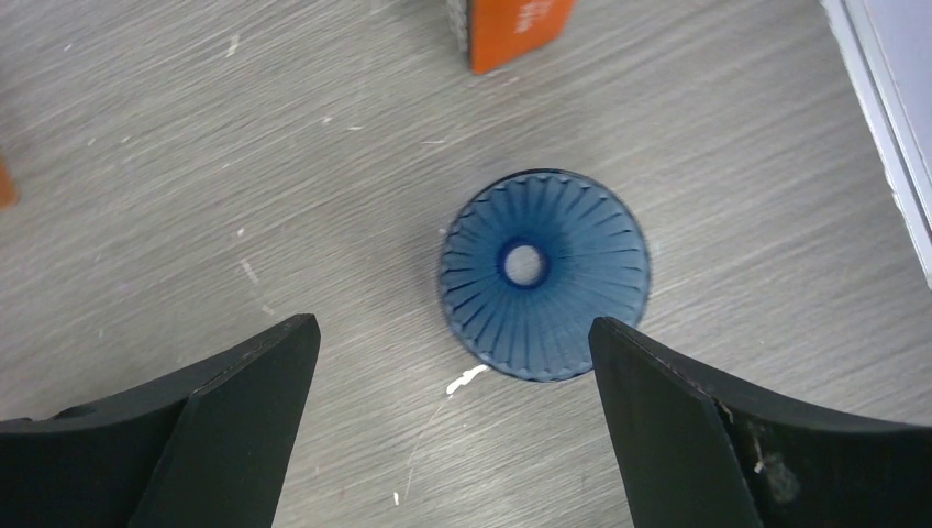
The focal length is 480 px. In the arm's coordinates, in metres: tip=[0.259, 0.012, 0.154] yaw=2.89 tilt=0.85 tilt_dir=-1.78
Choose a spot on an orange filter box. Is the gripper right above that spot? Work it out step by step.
Orange filter box: at (502, 28)
Spot straight below the gripper: (460, 305)
Error right in the image ≈ 0.020 m
Error up in the image ≈ 0.131 m
Image right, in the arm's axes = (cos(yaw), sin(yaw)) = (cos(2.89), sin(2.89)) = (-0.969, 0.249)
Image up, in the arm's axes = (-sin(yaw), cos(yaw)) = (-0.249, -0.969)
Move = error right × image right + error up × image up = 0.020 × (-0.969, 0.249) + 0.131 × (-0.249, -0.969) = (-0.052, -0.122) m
Goal = tip + move = (0.259, 0.012) + (-0.052, -0.122) = (0.207, -0.110) m
Distance to move = √((-0.052)² + (-0.122)²) = 0.133 m
Lined up (within 0.02 m)? 0.133 ≥ 0.02, so no
